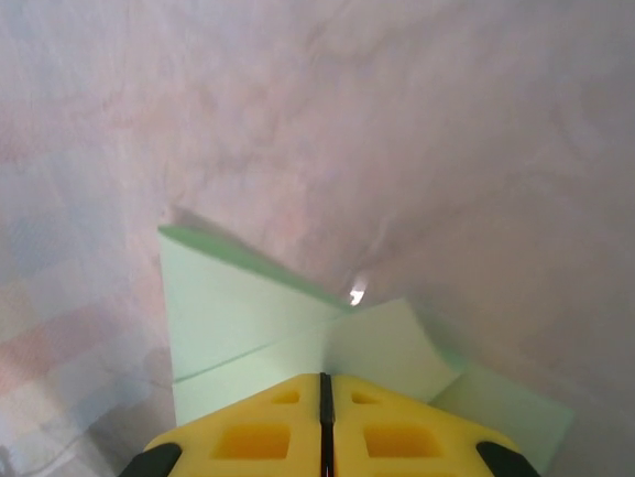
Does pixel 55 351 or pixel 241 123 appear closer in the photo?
pixel 241 123

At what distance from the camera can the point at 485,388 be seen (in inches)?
2.88

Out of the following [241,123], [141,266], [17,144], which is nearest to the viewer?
[241,123]

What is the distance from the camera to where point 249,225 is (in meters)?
0.095

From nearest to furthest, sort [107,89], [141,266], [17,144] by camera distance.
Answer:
[107,89] < [141,266] < [17,144]

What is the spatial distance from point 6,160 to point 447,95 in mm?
166

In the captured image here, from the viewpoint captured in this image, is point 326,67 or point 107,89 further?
point 107,89

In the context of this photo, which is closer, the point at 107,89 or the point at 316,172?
the point at 316,172

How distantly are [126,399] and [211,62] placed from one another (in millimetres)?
142

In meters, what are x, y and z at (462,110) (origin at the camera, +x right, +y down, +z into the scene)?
(0.021, -0.018, 0.061)

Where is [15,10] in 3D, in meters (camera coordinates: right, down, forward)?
(-0.084, -0.064, 0.120)

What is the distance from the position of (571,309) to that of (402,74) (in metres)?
0.042

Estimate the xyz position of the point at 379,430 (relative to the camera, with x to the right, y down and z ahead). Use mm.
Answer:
(10, 30, 69)

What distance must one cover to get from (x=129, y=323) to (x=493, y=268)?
0.403 feet

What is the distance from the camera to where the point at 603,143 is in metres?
0.052

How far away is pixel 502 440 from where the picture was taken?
0.207 feet

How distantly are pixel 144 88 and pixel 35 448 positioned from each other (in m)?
0.305

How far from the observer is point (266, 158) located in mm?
85

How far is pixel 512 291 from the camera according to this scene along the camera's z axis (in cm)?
6.6

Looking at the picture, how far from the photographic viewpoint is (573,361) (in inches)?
2.51

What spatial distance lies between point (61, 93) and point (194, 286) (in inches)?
2.66

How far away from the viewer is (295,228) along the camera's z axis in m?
0.087

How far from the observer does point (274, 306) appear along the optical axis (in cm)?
9.5
